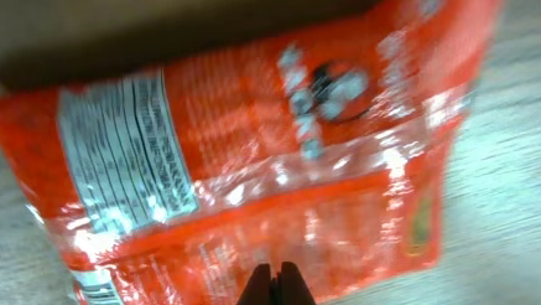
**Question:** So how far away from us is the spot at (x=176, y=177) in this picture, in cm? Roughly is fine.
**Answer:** Somewhere near 11 centimetres.

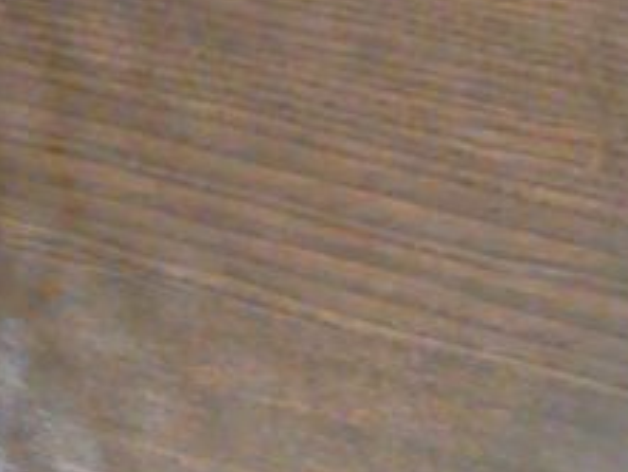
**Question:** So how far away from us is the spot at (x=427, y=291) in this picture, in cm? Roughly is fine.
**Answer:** Somewhere near 23 centimetres.

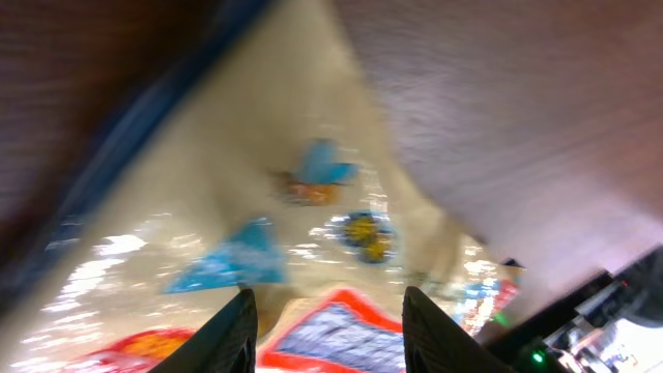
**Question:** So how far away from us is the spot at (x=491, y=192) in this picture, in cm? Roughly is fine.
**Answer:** Somewhere near 17 centimetres.

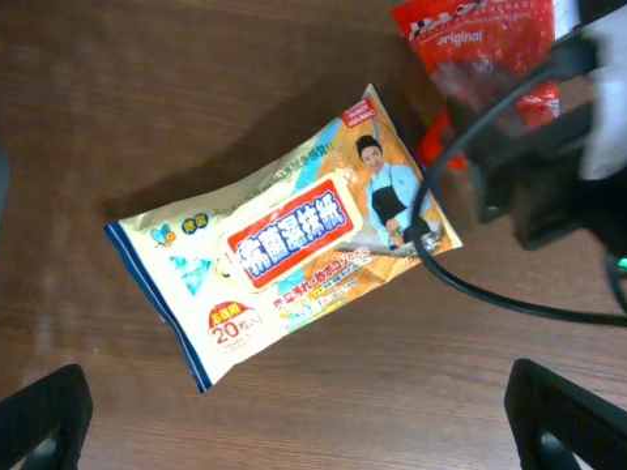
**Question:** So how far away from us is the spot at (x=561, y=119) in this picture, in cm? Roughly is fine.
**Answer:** Somewhere near 20 centimetres.

